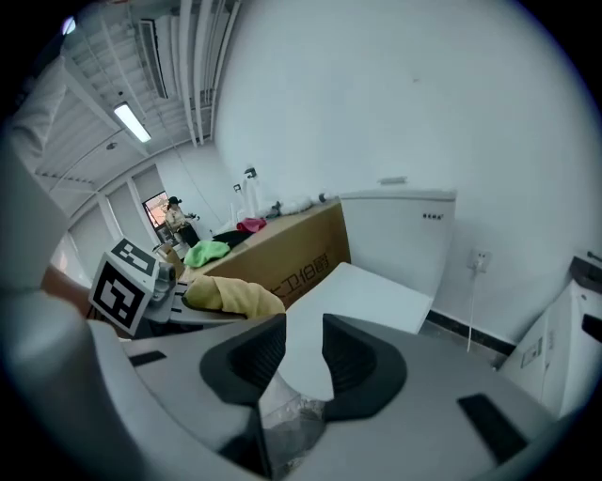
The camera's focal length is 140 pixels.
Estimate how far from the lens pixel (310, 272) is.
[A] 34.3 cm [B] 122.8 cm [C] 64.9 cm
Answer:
[C]
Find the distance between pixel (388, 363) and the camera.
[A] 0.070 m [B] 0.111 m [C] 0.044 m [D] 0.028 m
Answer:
[C]
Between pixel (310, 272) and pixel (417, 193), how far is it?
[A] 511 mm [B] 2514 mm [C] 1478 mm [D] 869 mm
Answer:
[A]
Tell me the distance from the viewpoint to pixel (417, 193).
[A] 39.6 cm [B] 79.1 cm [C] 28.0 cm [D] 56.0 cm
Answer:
[C]
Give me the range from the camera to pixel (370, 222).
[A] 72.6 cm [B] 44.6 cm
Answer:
[B]
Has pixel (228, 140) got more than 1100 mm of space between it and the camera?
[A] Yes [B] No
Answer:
[A]
